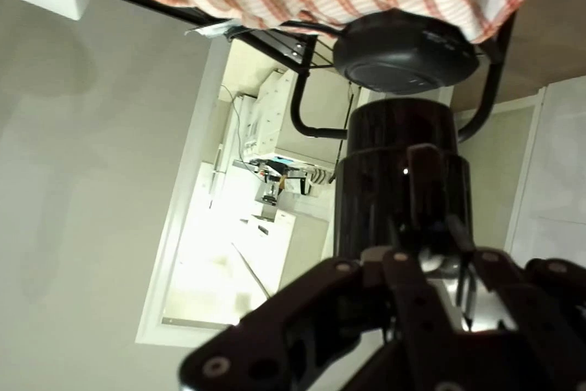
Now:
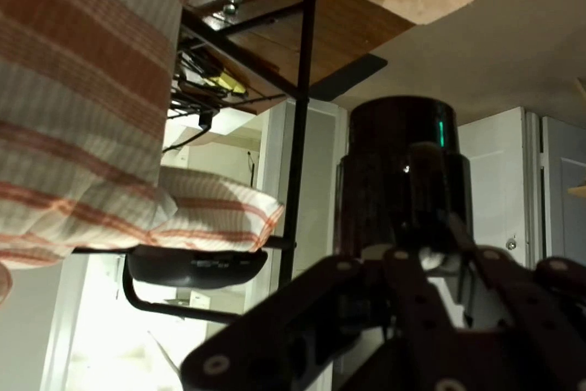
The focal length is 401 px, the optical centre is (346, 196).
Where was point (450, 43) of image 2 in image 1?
out of view
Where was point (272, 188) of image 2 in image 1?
hidden
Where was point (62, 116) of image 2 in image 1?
out of view
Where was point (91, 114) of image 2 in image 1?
out of view
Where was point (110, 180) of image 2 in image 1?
out of view
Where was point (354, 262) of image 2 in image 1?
on the gripper
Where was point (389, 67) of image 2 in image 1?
out of view
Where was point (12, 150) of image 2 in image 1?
out of view
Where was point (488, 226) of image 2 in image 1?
out of view
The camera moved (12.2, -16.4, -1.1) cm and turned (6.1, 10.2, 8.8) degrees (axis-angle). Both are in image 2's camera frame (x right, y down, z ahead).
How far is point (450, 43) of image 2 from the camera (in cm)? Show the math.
Same point in image 1: out of view, so can't triangulate
Depth ≈ 178.8 cm
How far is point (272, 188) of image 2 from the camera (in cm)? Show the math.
Same point in image 1: hidden, so can't triangulate
Depth ≈ 248.9 cm
